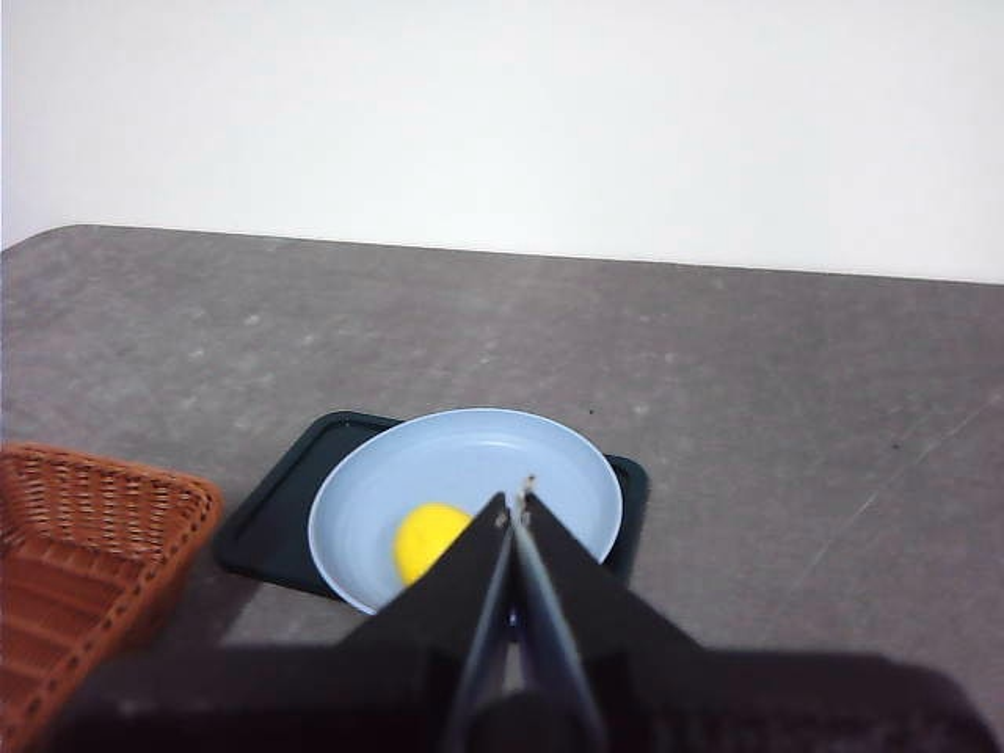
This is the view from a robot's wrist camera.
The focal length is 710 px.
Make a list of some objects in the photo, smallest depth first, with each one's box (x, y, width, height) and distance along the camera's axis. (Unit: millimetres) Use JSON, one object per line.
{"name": "yellow ball", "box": [394, 502, 78, 83], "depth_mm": 401}
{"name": "brown wicker basket", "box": [0, 444, 223, 307], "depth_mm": 465}
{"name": "black tray", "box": [213, 411, 435, 188], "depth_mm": 476}
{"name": "light blue plate", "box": [307, 408, 316, 205], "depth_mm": 518}

